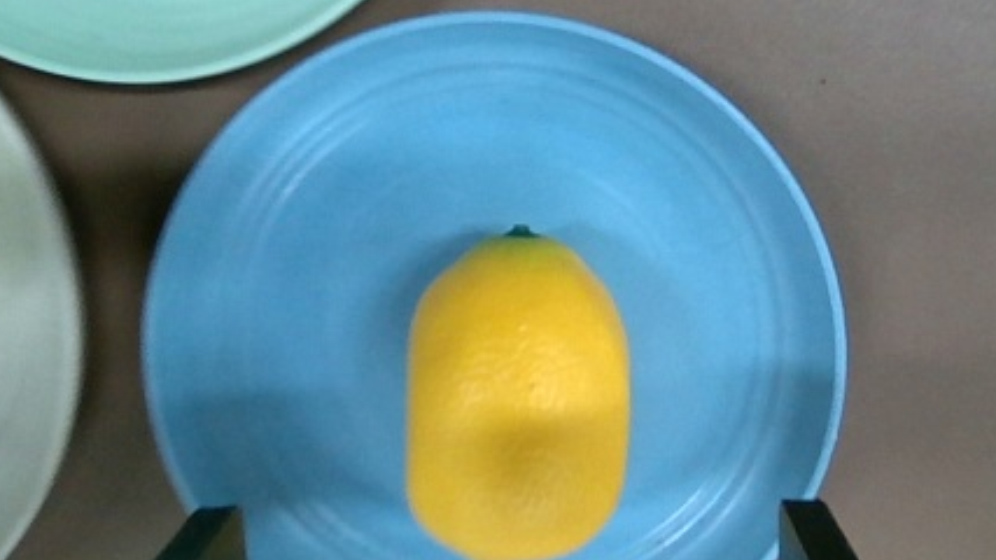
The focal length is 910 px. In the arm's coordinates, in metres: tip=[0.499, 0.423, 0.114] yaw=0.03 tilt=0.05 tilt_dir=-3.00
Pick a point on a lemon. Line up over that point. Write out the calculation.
Lemon: pixel (516, 372)
Where the gripper would land: (536, 408)
Gap right in the image ≈ -0.005 m
Gap up in the image ≈ 0.009 m
Image right, in the arm's axes = (cos(yaw), sin(yaw)) = (cos(0.03), sin(0.03)) = (1.000, 0.030)
Image up, in the arm's axes = (-sin(yaw), cos(yaw)) = (-0.030, 1.000)
Move = gap right × image right + gap up × image up = -0.005 × (1.000, 0.030) + 0.009 × (-0.030, 1.000) = (-0.005, 0.009) m
Target = tip + move = (0.499, 0.423) + (-0.005, 0.009) = (0.494, 0.432) m
Distance to move = √((-0.005)² + 0.009²) = 0.010 m
Lined up already (within 0.02 m)? 0.010 < 0.02, so yes
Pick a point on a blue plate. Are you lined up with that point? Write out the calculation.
Blue plate: pixel (430, 134)
Where the gripper would land: (536, 408)
Gap right in the image ≈ -0.032 m
Gap up in the image ≈ 0.065 m
Image right, in the arm's axes = (cos(yaw), sin(yaw)) = (cos(0.03), sin(0.03)) = (1.000, 0.030)
Image up, in the arm's axes = (-sin(yaw), cos(yaw)) = (-0.030, 1.000)
Move = gap right × image right + gap up × image up = -0.032 × (1.000, 0.030) + 0.065 × (-0.030, 1.000) = (-0.034, 0.064) m
Target = tip + move = (0.499, 0.423) + (-0.034, 0.064) = (0.465, 0.487) m
Distance to move = √((-0.034)² + 0.064²) = 0.072 m
Lined up (within 0.02 m)? 0.072 ≥ 0.02, so no
